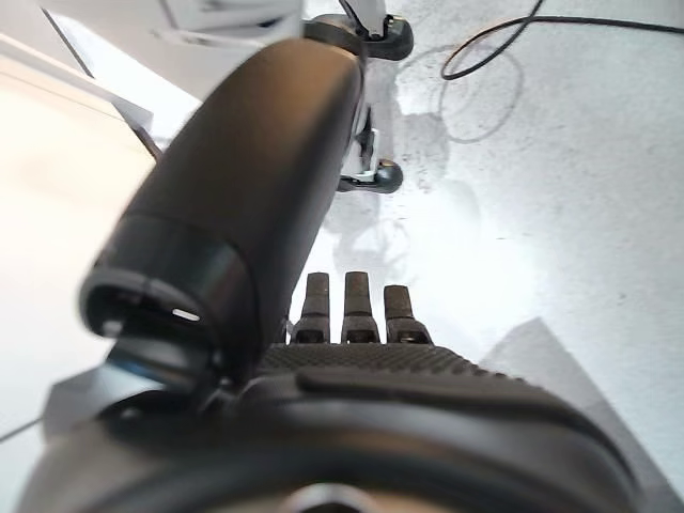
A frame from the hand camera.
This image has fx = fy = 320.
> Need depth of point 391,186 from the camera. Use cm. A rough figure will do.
Approximately 60 centimeters.
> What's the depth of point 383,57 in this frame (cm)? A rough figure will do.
Approximately 59 centimeters.
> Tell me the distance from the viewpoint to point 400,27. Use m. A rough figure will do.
Approximately 0.55 meters.
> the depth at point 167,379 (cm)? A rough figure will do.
Approximately 5 centimeters.
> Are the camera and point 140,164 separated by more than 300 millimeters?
Yes.
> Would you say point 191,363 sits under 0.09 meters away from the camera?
Yes.
